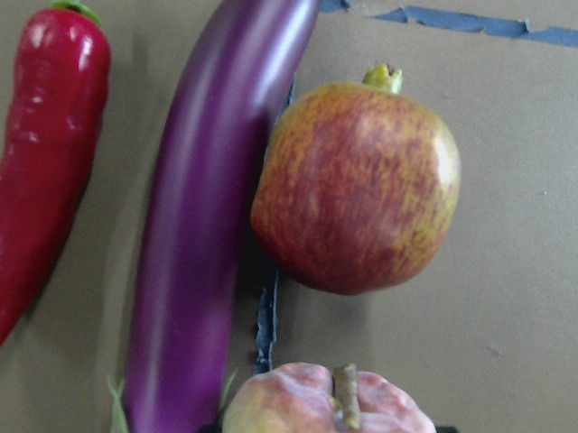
Which of the pomegranate at <357, 184> and the spot at pixel <194, 293> is at the front, depth-wise? Not visible? Then just say "None".

That's the pomegranate at <357, 184>.

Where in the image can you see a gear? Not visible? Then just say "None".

None

